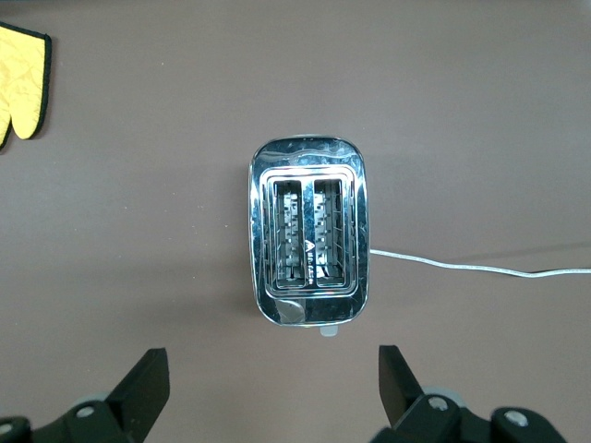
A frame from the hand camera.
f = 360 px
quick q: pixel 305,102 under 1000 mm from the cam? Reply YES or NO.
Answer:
YES.
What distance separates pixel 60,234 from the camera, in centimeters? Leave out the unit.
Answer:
63.2
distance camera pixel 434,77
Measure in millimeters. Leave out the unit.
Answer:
628
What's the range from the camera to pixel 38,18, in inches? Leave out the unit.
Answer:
24.2
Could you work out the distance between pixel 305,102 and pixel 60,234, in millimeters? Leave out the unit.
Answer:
494
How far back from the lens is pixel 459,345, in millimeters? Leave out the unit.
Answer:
653
